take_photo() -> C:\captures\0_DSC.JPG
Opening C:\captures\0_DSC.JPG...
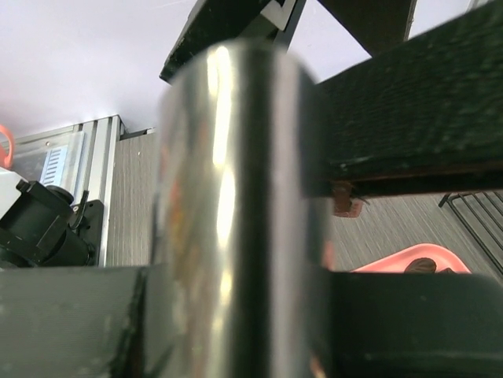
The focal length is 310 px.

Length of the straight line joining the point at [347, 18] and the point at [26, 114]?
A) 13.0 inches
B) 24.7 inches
B

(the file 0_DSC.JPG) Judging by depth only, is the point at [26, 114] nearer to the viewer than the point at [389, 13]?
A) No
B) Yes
A

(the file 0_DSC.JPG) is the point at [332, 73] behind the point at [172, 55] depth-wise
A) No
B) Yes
B

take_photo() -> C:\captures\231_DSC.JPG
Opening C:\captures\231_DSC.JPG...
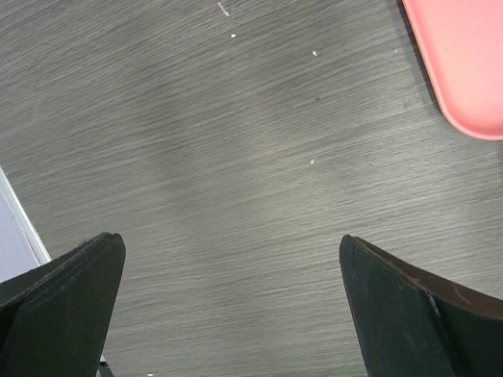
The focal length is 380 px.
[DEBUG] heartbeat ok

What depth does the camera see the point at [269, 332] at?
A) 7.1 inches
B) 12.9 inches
B

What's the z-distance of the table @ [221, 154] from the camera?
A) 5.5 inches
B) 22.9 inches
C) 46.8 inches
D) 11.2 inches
D

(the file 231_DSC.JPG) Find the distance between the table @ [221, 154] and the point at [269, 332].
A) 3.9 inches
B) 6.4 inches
B

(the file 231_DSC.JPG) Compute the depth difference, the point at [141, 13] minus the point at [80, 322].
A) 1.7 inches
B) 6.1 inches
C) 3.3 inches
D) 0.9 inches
B

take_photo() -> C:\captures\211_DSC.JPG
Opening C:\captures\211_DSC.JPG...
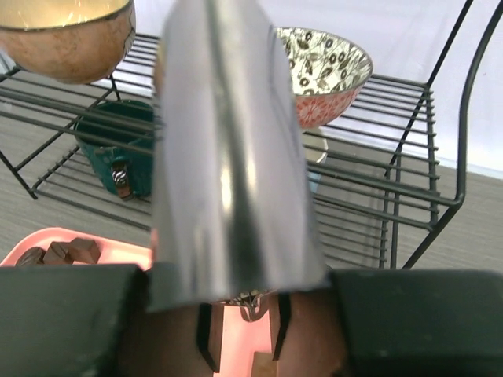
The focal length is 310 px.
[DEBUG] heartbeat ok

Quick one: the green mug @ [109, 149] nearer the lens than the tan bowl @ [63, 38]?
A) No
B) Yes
A

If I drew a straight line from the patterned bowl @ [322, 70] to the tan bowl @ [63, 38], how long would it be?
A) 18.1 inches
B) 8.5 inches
B

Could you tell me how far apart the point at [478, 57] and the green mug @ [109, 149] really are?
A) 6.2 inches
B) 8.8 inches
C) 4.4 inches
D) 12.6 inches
D

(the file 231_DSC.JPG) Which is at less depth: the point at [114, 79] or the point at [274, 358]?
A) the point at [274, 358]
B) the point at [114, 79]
B

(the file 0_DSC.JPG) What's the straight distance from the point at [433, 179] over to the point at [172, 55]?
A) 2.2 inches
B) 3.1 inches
B

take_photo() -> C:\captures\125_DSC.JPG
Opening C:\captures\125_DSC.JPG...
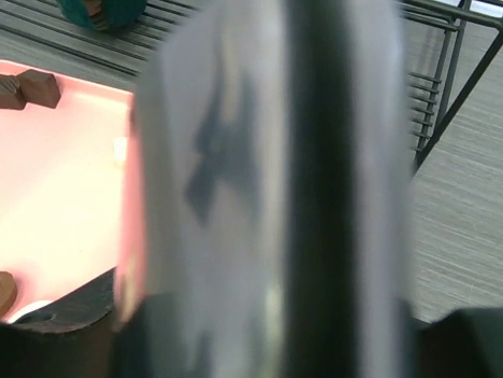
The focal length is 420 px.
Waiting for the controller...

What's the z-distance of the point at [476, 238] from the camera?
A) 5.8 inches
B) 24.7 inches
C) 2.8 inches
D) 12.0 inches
D

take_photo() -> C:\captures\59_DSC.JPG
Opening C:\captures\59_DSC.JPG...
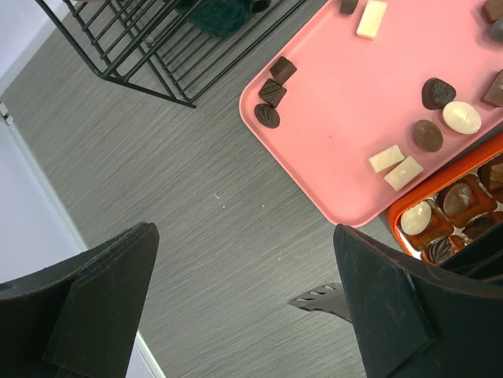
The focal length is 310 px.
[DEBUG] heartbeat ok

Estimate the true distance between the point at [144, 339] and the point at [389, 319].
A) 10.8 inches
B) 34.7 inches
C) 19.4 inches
C

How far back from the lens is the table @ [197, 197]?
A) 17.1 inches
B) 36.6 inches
A

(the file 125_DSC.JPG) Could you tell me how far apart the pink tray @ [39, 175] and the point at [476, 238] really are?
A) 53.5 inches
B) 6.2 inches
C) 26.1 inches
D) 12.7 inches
D

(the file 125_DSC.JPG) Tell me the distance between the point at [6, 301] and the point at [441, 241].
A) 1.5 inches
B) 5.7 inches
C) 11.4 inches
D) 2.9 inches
C

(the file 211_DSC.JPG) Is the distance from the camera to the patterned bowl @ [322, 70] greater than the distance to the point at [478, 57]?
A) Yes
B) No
A

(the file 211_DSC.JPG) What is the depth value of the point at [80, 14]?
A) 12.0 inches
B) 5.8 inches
A

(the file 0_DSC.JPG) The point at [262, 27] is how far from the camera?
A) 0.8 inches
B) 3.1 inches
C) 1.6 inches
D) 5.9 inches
B

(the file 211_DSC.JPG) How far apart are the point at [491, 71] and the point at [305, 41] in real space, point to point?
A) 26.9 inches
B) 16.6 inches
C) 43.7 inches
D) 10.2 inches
D

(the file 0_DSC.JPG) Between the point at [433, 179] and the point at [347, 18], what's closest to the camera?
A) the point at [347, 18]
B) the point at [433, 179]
B

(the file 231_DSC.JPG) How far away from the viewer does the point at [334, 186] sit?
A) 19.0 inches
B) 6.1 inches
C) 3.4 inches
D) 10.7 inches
D

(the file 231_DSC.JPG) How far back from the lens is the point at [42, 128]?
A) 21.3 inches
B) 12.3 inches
B

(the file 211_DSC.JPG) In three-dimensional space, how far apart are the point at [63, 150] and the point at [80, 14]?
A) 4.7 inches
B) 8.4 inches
B

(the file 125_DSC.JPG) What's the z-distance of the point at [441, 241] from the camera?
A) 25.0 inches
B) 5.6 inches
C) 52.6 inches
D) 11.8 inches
D

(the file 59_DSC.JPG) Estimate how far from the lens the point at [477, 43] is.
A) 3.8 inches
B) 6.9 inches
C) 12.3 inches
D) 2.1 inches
C

